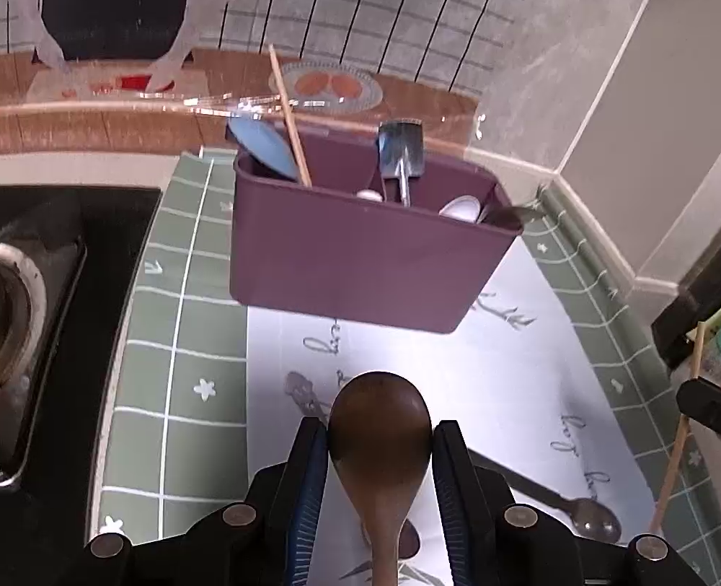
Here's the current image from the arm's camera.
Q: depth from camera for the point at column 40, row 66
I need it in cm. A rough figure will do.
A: 33 cm.
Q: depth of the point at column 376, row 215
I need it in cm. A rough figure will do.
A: 26 cm.
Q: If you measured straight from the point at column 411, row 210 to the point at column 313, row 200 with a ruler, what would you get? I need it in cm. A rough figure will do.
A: 6 cm.
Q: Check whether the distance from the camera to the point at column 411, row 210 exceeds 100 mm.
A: Yep.
